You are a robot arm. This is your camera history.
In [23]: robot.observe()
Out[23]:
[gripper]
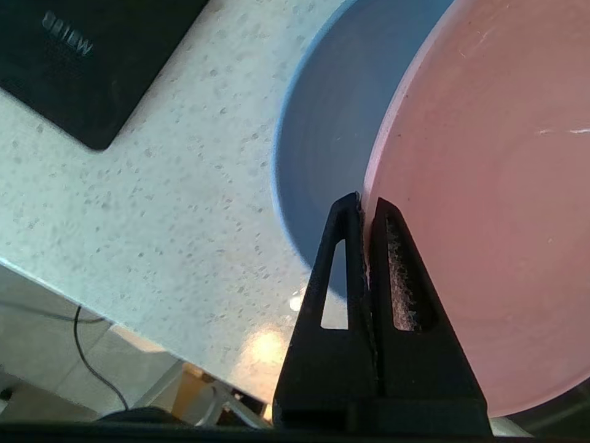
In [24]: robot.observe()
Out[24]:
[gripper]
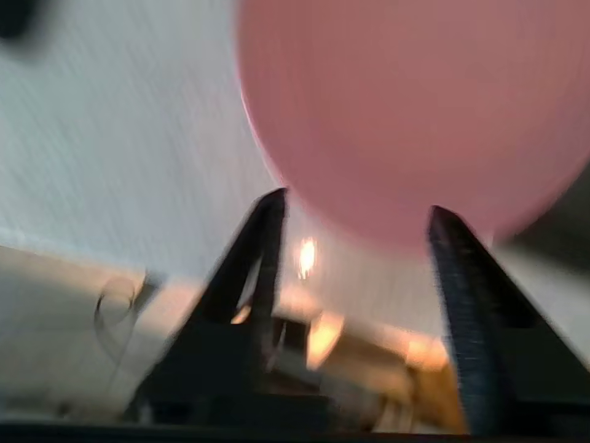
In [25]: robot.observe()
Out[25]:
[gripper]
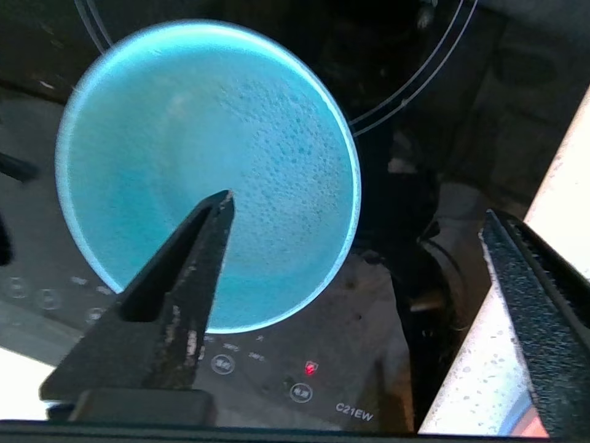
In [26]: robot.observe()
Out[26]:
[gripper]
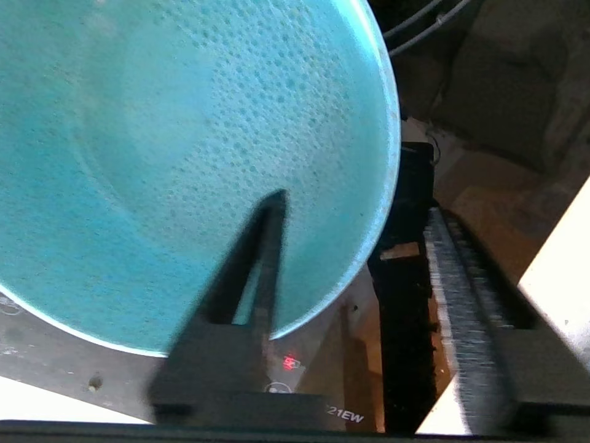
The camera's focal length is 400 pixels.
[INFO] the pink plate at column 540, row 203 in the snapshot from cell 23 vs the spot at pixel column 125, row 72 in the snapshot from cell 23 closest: the pink plate at column 540, row 203 in the snapshot from cell 23
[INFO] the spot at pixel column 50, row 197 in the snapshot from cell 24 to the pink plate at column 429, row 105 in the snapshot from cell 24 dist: 20.5 cm
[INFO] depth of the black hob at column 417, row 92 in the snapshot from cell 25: 17.1 cm
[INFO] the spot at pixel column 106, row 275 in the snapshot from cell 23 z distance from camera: 25.8 cm
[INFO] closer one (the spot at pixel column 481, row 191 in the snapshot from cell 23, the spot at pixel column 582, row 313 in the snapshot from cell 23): the spot at pixel column 481, row 191 in the snapshot from cell 23
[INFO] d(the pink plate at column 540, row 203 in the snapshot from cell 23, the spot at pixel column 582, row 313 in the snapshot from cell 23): 6.4 cm
